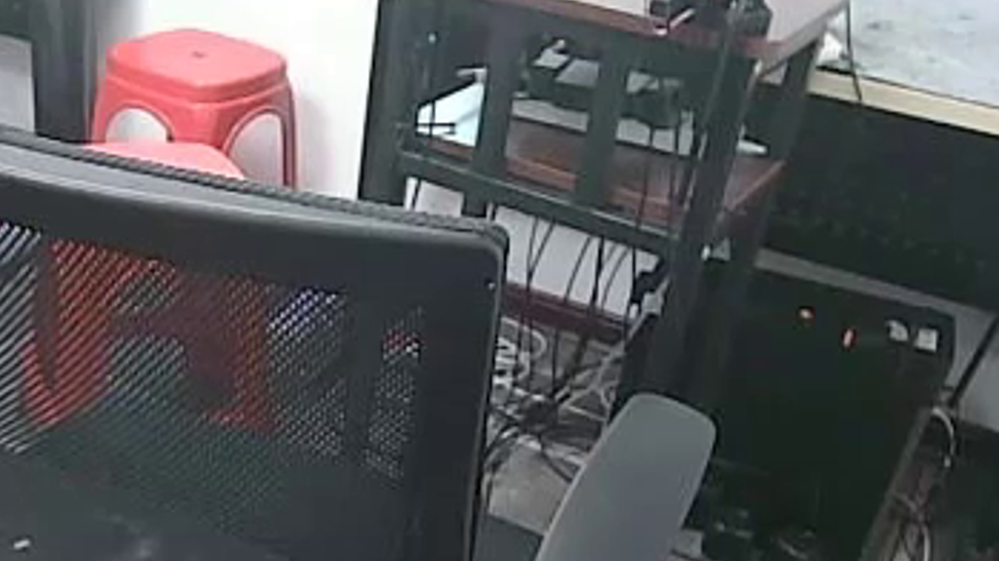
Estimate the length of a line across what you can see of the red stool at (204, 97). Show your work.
Physical span: about 28.2 cm
Edge pixels: (107, 74), (294, 119)
Apparent span = sqrt((294 - 107)^2 + (119 - 74)^2) = 192 px
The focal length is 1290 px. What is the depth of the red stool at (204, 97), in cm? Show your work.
Depth = focal length * physical span / apparent span = 1290 * 28.2 / 192 = 189.5 cm
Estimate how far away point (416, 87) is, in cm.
119.8
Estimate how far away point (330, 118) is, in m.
1.984
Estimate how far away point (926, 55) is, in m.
1.212
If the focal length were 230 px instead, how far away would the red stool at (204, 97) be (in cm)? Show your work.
Depth = focal length * physical span / apparent span = 230 * 28.2 / 192 = 33.8 cm
